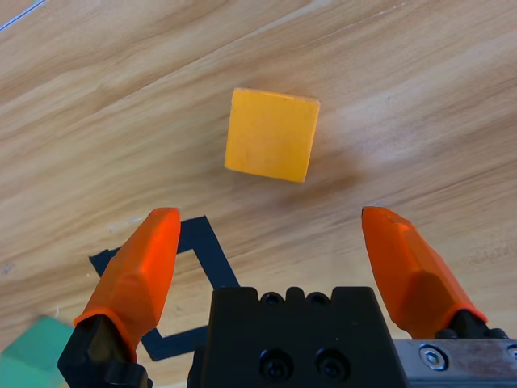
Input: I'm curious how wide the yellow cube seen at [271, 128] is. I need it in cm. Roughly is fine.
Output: About 4 cm
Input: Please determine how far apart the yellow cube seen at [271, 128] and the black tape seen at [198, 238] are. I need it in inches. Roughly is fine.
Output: About 4 in
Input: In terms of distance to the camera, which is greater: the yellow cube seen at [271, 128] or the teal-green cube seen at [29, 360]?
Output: The teal-green cube
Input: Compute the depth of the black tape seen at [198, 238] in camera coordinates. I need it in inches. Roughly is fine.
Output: About 9 in
